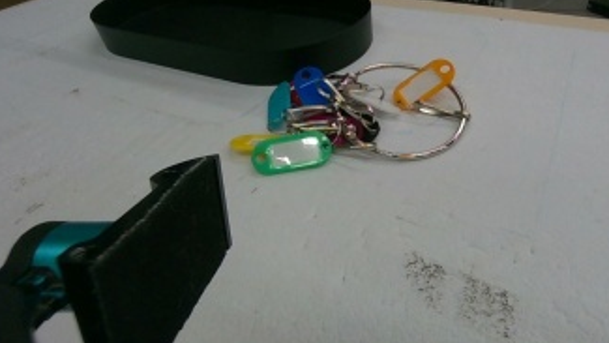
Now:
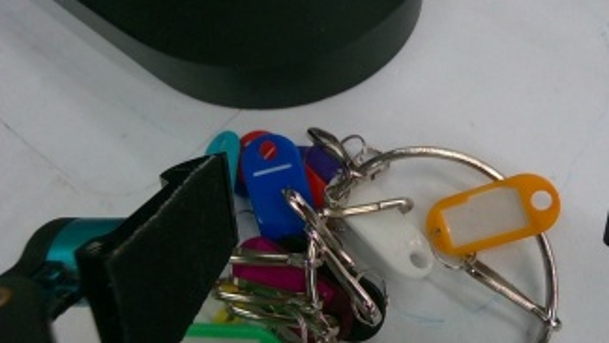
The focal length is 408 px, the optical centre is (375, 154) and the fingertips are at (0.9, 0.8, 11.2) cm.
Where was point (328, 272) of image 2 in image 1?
[345, 113]
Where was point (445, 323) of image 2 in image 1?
[412, 131]
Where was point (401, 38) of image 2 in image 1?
[365, 44]
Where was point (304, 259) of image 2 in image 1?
[332, 106]
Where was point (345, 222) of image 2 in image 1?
[350, 96]
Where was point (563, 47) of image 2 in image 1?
[452, 38]
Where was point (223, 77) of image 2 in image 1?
[270, 61]
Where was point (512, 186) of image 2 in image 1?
[430, 68]
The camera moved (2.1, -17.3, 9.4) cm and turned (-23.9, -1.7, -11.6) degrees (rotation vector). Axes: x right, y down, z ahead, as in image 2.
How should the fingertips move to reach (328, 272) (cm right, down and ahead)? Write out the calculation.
In image 1: (345, 113)
Lens distortion: small
With the camera's turn undone = (345, 113) rotated by (23.9, 1.7, 11.6) degrees = (383, -82)
Parallax in y = -82 - 272 = -354 px
Pixels from centre = -82 - 154 = -236 px
Depth = (focal length * move down - pixels from centre * move ahead) / parallax = (408 * (-17.3) - (-236) * 9.4) / (-354) = (-7058.4 - (-2218.4)) / (-354) = -4840 / (-354) = 13.7 cm
Right of the camera = (x - centre x) * depth / focal length = (328 - 375) * 13.7 / 408 = -1.6 cm
Down from the camera = (y - centre y) * depth / focal length = (272 - 154) * 13.7 / 408 = 4.0 cm
From the fingertips = (right, down, depth) - fingertips = (-1.6, 4.0, 13.7) - (0.9, 0.8, 11.2) = (-2.5, 3.2, 2.5) cm
Between the fingers? no
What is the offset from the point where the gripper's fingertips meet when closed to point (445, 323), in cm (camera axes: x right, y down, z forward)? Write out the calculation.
In image 1: (412, 131)
Lens distortion: small
With the camera's turn undone = (412, 131) rotated by (23.9, 1.7, 11.6) degrees = (453, -43)
Parallax in y = -43 - 323 = -366 px
Pixels from centre = -43 - 154 = -197 px
Depth = (focal length * move down - pixels from centre * move ahead) / parallax = (408 * (-17.3) - (-197) * 9.4) / (-366) = (-7058.4 - (-1851.8)) / (-366) = -5206.6 / (-366) = 14.2 cm
Right of the camera = (x - centre x) * depth / focal length = (445 - 375) * 14.2 / 408 = 2.4 cm
Down from the camera = (y - centre y) * depth / focal length = (323 - 154) * 14.2 / 408 = 5.9 cm
From the fingertips = (right, down, depth) - fingertips = (2.4, 5.9, 14.2) - (0.9, 0.8, 11.2) = (1.5, 5.1, 3.0) cm
Between the fingers? no
